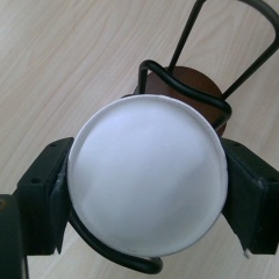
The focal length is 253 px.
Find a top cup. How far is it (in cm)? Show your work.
Position in the image: (146, 179)
Endpoints: (148, 94), (148, 256)
Apparent span = 256 - 94 = 162 px
True span ≈ 5.3 cm
Depth = focal length * true span / apparent span = 253 * 5.3 / 162 = 8.3 cm
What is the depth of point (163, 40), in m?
0.313
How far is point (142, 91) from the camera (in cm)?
21.1
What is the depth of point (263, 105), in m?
0.290
